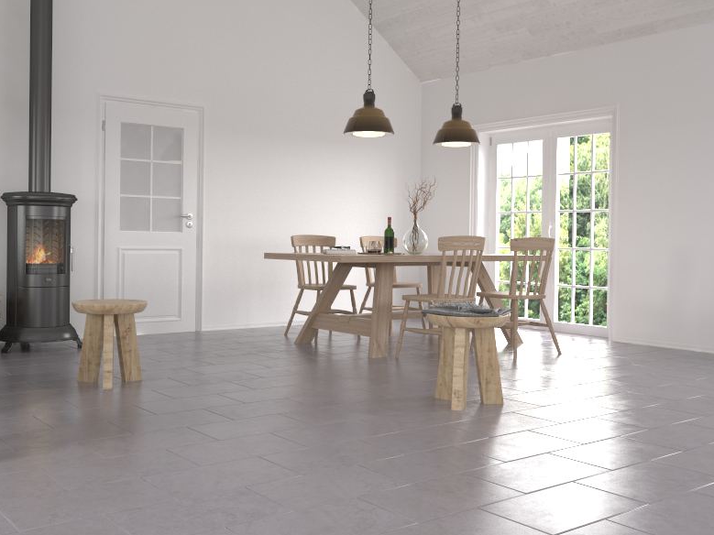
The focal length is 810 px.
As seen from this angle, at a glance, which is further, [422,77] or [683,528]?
[422,77]

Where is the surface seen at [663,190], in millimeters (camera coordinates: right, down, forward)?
(2557, -650, 6912)

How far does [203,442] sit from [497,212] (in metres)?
5.72

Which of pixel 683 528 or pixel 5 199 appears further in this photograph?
pixel 5 199

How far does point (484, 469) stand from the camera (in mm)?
3109

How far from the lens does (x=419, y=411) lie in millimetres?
4120

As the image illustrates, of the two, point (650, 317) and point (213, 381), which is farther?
point (650, 317)

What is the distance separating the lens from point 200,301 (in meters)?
7.45

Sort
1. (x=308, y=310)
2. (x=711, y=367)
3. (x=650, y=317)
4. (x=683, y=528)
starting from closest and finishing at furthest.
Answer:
(x=683, y=528) → (x=711, y=367) → (x=650, y=317) → (x=308, y=310)

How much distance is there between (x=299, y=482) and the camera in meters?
2.88

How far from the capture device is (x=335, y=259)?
5.79 metres

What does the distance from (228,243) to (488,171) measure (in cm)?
290

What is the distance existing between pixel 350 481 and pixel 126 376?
230 cm

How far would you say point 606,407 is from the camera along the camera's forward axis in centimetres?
435

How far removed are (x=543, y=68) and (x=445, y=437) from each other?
519 cm

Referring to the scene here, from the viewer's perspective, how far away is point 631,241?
23.4 feet

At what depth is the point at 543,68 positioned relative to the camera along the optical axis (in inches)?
308

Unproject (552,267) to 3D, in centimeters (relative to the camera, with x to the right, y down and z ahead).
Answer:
(190, -1, 803)

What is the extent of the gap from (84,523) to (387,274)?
13.4ft

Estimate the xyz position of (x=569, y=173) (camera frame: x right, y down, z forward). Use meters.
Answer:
(2.03, -0.90, 7.86)

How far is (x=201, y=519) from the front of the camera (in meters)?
2.47

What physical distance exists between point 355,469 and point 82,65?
4.91 metres

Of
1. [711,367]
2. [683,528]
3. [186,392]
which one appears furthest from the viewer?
[711,367]
